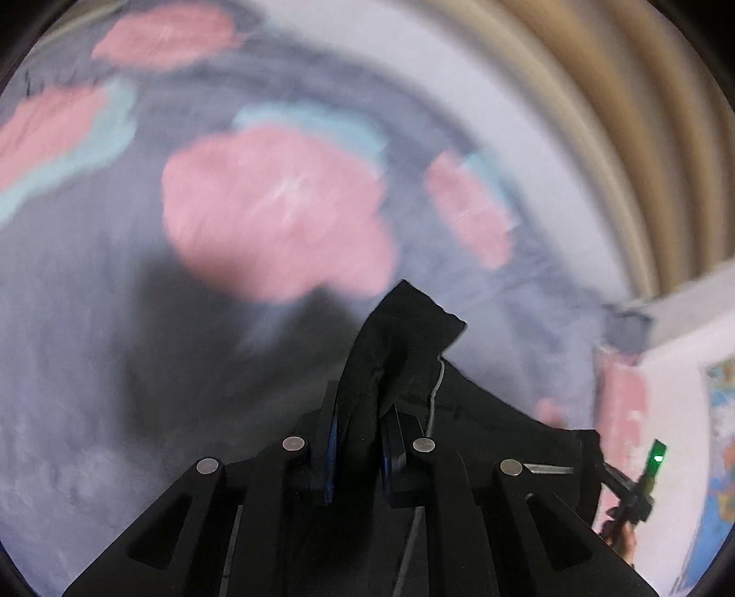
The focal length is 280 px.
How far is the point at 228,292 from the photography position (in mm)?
190

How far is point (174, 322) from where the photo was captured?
16.1cm

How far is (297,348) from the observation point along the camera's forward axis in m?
0.211

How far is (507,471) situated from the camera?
6.2 cm

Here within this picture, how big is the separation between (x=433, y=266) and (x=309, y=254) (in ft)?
0.516

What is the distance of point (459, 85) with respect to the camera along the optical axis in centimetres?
37.3

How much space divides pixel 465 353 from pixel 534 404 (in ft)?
0.680

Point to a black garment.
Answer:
(404,349)

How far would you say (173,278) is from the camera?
0.167m

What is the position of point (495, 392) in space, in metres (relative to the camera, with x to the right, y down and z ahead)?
(0.174, 0.108, 0.332)

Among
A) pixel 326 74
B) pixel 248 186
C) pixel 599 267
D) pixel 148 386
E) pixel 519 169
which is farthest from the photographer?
pixel 599 267

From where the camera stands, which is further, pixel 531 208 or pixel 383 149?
pixel 531 208

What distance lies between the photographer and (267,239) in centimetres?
21.8

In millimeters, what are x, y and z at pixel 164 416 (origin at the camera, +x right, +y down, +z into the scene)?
(-129, 68, 140)

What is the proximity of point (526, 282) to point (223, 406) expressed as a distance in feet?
1.720

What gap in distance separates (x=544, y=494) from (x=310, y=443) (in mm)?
71

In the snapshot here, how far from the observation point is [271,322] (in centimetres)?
20.4

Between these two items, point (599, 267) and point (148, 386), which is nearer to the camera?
point (148, 386)
